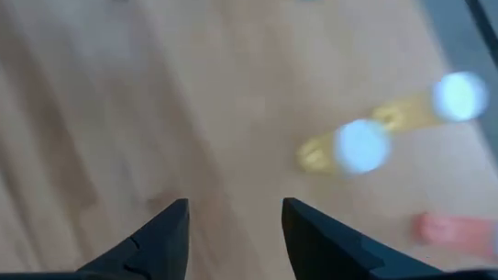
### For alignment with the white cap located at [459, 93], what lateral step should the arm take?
Just about 12.3 centimeters right.

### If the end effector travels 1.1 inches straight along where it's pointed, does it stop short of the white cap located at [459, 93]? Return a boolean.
true

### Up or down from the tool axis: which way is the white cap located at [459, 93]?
Shift up.

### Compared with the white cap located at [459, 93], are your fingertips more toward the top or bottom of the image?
The fingertips are closer to the bottom edge than the white cap located at [459, 93].

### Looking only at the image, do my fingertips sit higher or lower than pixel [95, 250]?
The fingertips are higher in the image.

